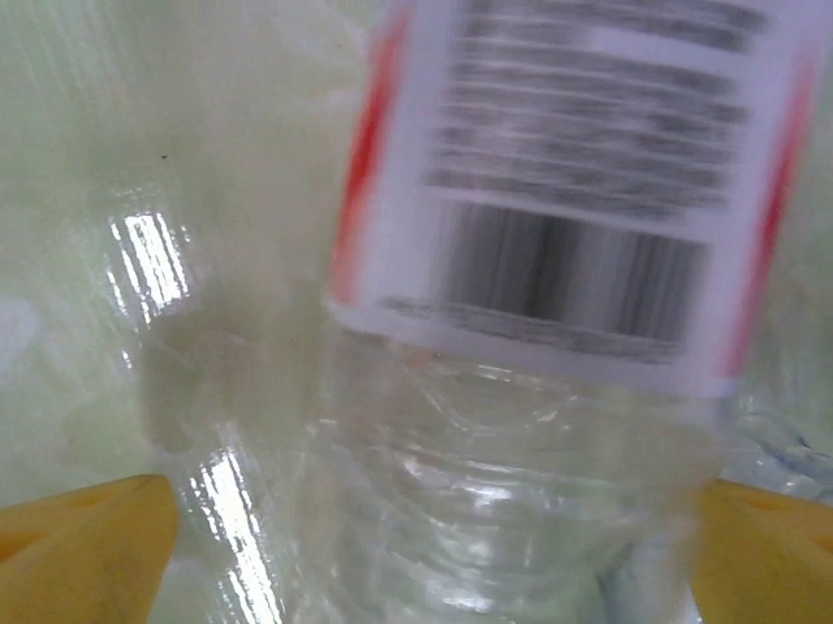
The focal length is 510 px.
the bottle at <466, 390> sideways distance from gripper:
Right 1.1 cm.
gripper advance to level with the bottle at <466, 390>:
3.1 cm.
